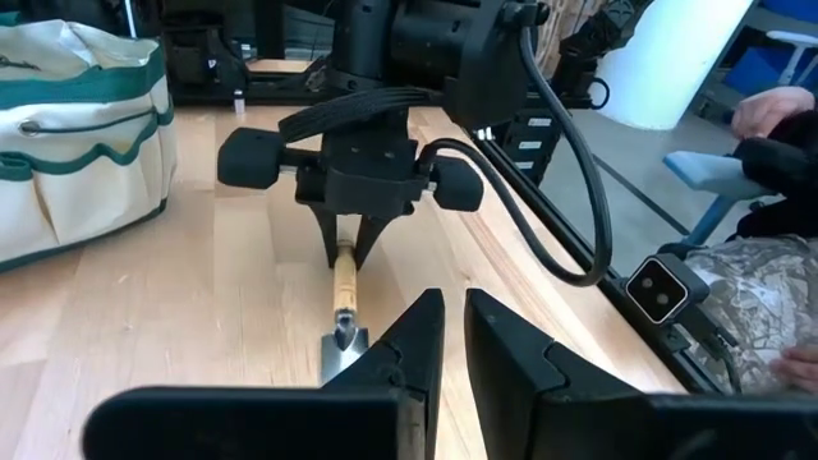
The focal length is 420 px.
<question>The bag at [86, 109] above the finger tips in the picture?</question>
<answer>Yes.</answer>
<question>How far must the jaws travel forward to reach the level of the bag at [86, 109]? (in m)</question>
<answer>0.173 metres.</answer>
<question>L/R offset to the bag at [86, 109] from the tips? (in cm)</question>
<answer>21.7 centimetres to the left.</answer>
